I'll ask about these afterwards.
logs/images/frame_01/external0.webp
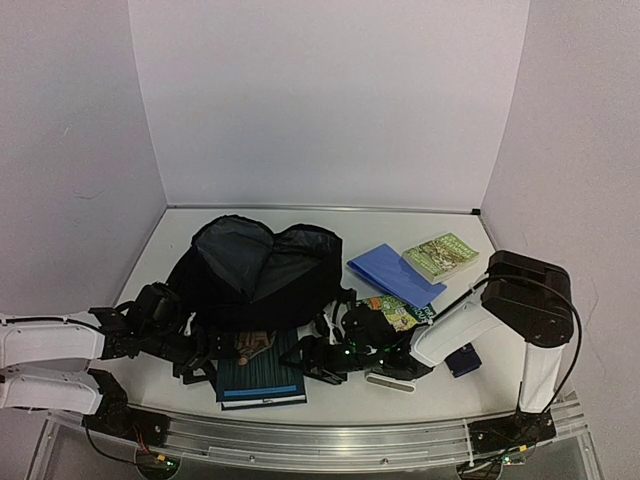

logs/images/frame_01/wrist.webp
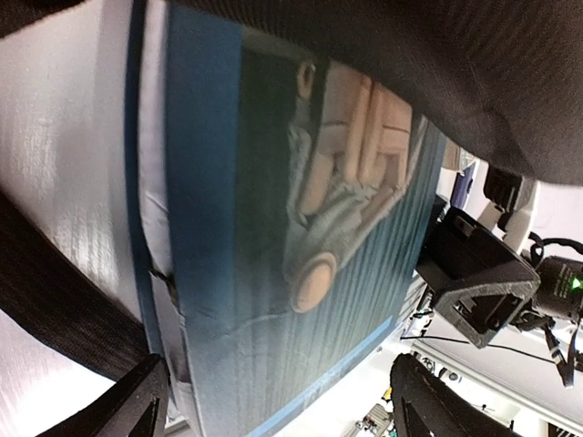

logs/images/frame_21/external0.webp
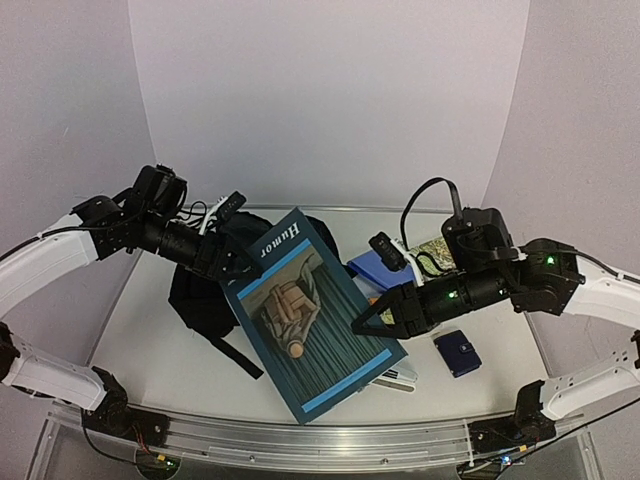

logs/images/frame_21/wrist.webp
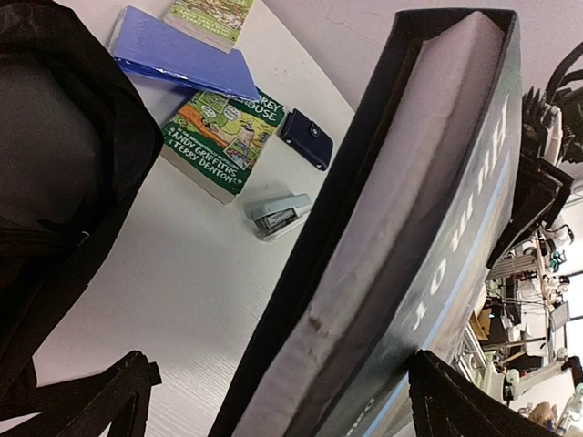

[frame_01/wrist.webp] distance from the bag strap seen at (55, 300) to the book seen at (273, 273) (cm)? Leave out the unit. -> 7.1
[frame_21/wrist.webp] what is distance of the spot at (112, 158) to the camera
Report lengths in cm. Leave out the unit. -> 30.6
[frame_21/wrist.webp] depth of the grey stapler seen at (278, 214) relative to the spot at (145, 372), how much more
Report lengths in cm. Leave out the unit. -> 35.1
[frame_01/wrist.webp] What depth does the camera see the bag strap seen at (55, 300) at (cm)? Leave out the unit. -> 7.7
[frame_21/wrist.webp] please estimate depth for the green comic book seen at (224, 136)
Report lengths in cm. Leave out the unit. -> 41.1
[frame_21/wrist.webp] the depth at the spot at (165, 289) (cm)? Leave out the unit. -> 32.6
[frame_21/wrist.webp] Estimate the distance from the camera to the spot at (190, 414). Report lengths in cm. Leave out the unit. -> 29.2
